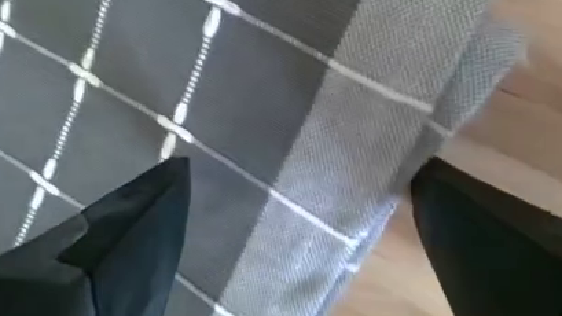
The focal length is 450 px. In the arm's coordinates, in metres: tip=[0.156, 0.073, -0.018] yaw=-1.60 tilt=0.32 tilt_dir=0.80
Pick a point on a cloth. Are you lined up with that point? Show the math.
Cloth: at (117, 8)
Spot straight below the gripper: (308, 175)
Gap right in the image ≈ -0.051 m
Gap up in the image ≈ 0.041 m
Image right, in the arm's axes = (cos(yaw), sin(yaw)) = (cos(-1.60), sin(-1.60)) = (-0.029, -1.000)
Image up, in the arm's axes = (-sin(yaw), cos(yaw)) = (1.000, -0.029)
Move = gap right × image right + gap up × image up = -0.051 × (-0.029, -1.000) + 0.041 × (1.000, -0.029) = (0.042, 0.050) m
Target = tip + move = (0.156, 0.073) + (0.042, 0.050) = (0.198, 0.123) m
Distance to move = √(0.042² + 0.050²) = 0.065 m
Lined up (within 0.02 m)? 0.065 ≥ 0.02, so no
